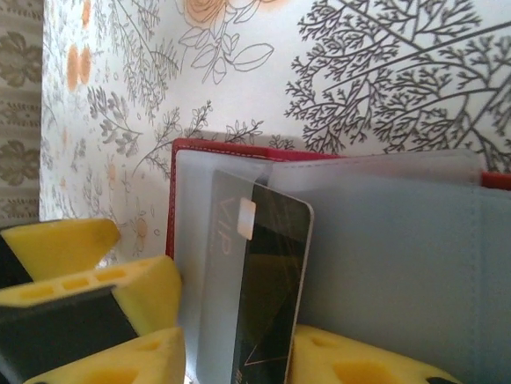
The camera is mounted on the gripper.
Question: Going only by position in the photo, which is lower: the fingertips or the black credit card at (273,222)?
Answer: The fingertips.

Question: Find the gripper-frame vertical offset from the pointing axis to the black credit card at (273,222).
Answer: 3.1 cm up.

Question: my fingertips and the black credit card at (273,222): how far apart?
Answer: 3.4 cm.

